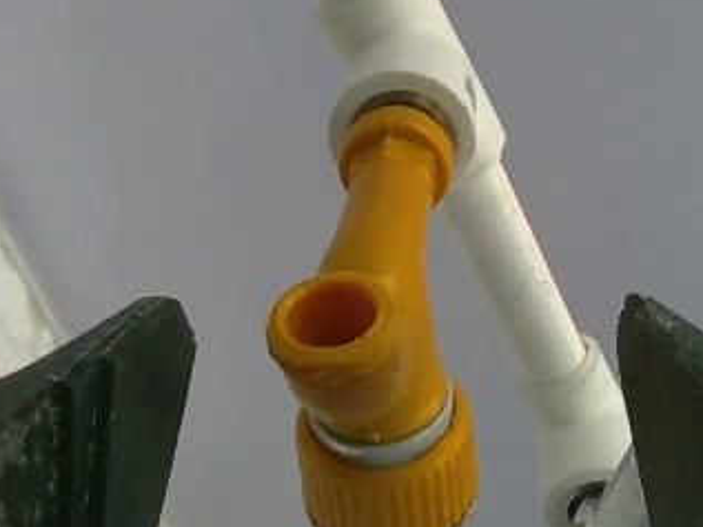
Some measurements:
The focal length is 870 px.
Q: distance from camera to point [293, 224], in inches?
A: 25.5
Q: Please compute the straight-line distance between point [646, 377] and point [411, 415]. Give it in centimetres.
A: 4.6
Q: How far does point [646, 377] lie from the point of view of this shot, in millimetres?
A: 124
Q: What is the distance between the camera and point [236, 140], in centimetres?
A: 63.7
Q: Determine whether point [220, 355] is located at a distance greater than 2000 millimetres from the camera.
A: No
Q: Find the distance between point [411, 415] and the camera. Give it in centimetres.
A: 15.6
